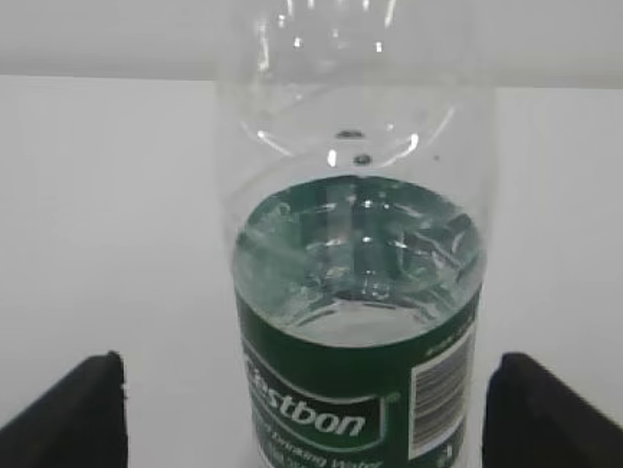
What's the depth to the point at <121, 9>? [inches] Around 17.2 in.
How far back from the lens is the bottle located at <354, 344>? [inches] The camera is 5.5 in from the bottle located at <354, 344>.
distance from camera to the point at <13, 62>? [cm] 47.7 cm from the camera.
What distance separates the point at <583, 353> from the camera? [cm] The camera is 24.1 cm from the point at <583, 353>.
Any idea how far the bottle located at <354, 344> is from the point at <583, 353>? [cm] Looks like 13.2 cm.
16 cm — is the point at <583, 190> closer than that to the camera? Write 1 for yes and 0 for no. 0
